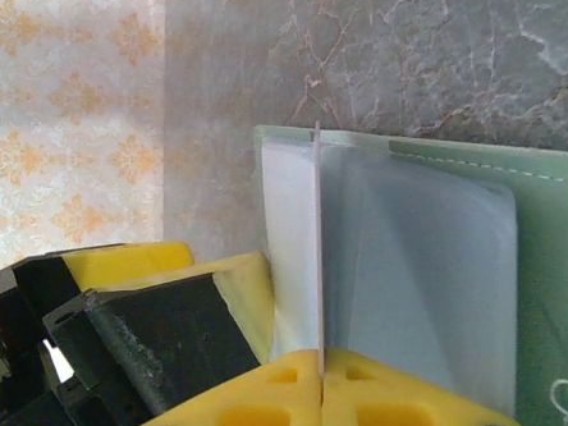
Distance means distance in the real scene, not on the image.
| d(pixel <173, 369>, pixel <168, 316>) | 15 mm |
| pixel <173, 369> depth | 151 mm |
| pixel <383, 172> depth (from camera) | 112 mm |
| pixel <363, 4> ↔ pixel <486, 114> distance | 58 mm |
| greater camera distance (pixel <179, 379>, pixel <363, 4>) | pixel <179, 379> |
